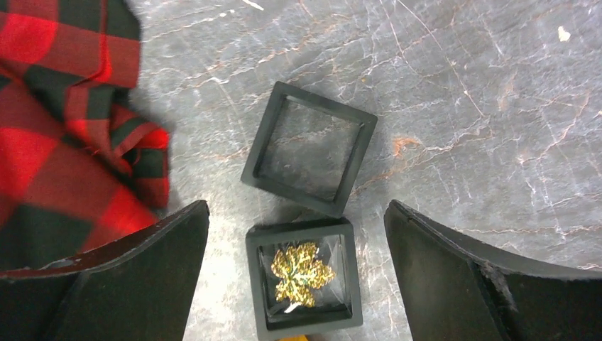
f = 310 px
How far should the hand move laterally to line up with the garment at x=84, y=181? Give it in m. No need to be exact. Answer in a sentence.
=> That's 0.12 meters left.
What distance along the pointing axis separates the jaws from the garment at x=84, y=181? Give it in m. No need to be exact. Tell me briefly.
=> Looks like 0.03 meters.
